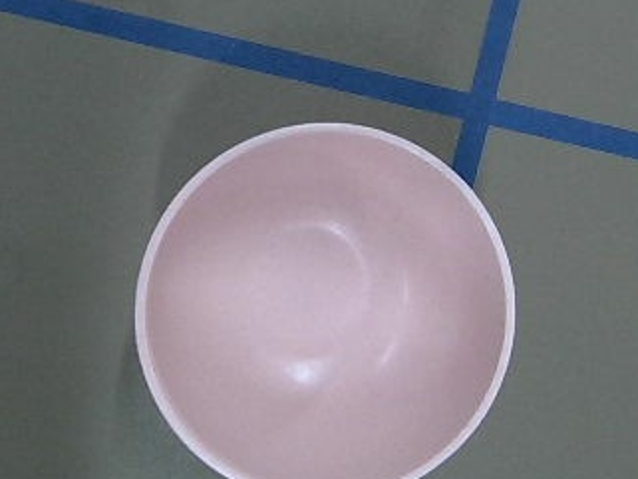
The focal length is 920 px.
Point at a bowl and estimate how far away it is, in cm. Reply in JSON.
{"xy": [326, 287], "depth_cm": 34.8}
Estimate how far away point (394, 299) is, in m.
0.344
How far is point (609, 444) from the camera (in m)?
0.365
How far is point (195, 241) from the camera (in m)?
0.322
